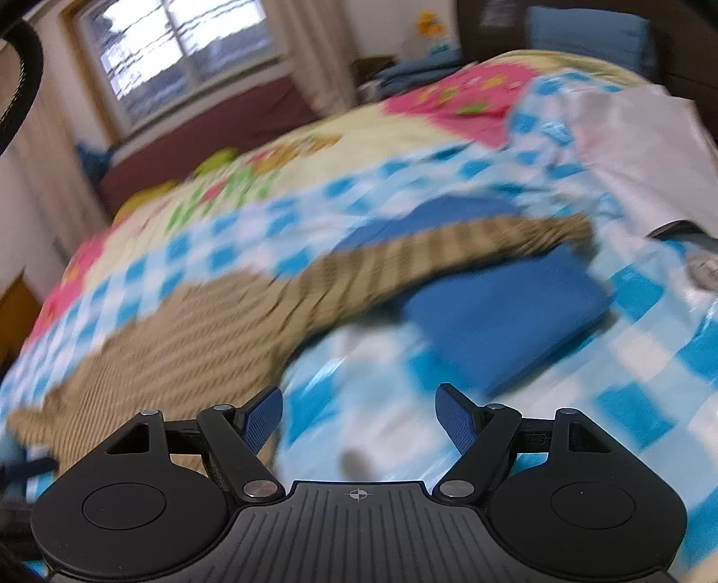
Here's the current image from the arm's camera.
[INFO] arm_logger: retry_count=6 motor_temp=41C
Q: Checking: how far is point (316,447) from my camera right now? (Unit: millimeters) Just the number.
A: 199
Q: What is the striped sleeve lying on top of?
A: The striped sleeve is lying across a blue cloth.
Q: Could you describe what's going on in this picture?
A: A black two-fingered gripper with blue pads is held over a bed covered in a blue-and-white checked sheet. A brown striped long-sleeved garment is spread out on the bed, with one sleeve stretched across a blue cloth. Behind it are a colorful patterned cover, a window with curtains and a dark headboard.
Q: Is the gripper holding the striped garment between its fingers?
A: No, the gripper's fingers are open with nothing between them.
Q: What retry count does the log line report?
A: The log line reports a retry count of 6.
